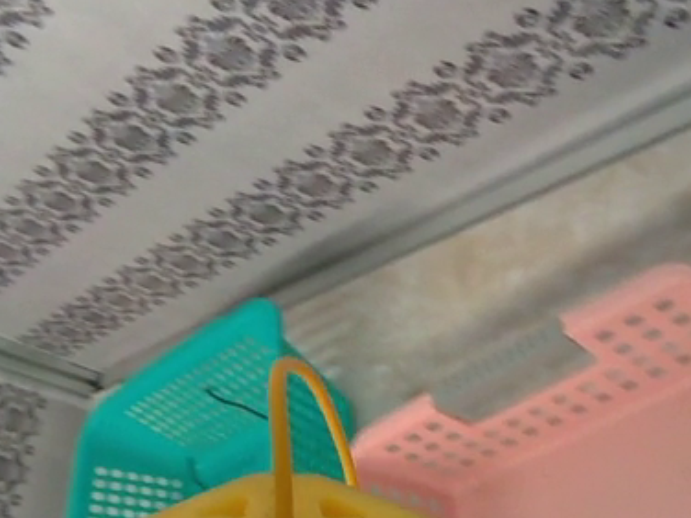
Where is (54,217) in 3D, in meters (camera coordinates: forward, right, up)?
(0.620, -0.258, 0.036)

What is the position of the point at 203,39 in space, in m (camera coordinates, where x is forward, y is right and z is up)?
(0.443, -0.089, 0.138)

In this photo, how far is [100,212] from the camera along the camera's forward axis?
0.609 meters

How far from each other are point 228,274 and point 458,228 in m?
0.249

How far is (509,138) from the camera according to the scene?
51.3cm

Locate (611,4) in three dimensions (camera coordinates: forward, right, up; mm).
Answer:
(415, 149, 144)

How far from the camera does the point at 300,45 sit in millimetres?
446

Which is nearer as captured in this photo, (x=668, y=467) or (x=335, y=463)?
(x=668, y=467)

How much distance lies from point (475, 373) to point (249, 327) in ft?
0.618

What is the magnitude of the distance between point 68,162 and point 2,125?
57mm

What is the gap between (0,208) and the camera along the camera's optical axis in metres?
0.611

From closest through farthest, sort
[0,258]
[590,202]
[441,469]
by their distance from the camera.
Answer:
1. [441,469]
2. [590,202]
3. [0,258]

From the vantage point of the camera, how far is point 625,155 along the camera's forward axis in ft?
1.527

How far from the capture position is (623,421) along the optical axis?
393mm

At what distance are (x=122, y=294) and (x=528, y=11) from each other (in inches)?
19.54

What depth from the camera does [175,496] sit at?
24.60 inches

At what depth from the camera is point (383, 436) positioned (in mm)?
400

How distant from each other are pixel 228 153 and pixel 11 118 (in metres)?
0.162

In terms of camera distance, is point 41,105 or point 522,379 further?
point 41,105

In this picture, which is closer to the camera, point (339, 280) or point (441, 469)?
point (441, 469)

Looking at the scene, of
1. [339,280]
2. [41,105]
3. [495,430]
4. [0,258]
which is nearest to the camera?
[495,430]

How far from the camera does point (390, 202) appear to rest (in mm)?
584

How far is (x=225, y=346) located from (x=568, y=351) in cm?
25.9
